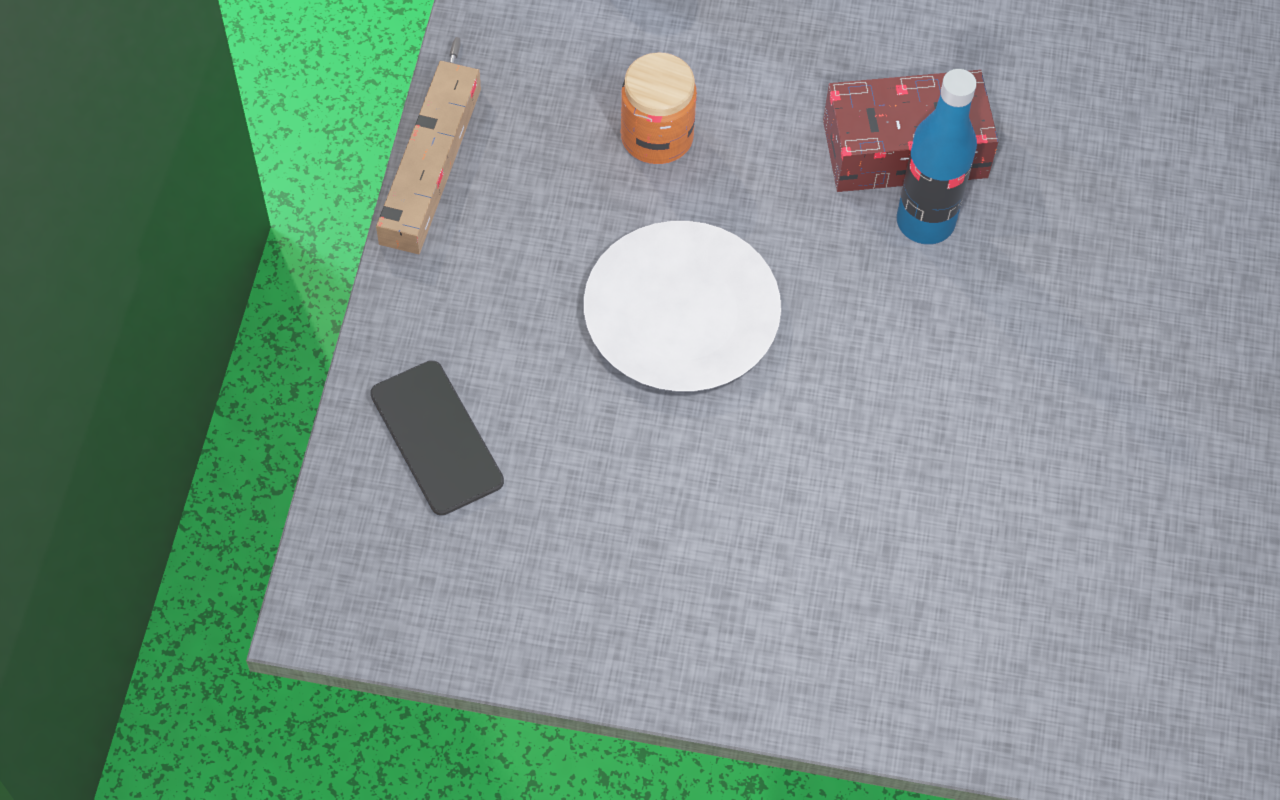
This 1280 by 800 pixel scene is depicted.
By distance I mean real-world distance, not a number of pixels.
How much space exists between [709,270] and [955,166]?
26.5 centimetres

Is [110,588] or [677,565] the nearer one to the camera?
[677,565]

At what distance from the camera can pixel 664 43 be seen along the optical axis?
7.721 ft

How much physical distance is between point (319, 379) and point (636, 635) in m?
1.229

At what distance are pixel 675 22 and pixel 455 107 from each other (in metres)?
0.265

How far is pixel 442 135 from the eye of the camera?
225.0 centimetres

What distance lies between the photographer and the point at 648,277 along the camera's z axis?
7.266 feet

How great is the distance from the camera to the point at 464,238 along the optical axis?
7.337ft

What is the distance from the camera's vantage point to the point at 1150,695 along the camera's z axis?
6.643 ft

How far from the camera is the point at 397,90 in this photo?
3395 millimetres

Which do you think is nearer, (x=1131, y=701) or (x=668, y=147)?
(x=1131, y=701)

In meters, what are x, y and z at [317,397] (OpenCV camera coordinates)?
(-0.450, -0.003, 3.148)

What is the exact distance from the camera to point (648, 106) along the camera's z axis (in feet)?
7.208

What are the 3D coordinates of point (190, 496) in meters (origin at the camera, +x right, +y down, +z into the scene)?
(-0.613, 0.132, 3.072)

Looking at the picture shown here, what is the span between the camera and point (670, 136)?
223.5 centimetres

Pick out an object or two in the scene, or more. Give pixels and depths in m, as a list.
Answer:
- jar (658,108): 2.196 m
- phone (437,437): 2.123 m

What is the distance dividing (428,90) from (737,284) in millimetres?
374

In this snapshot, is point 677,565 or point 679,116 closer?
point 677,565
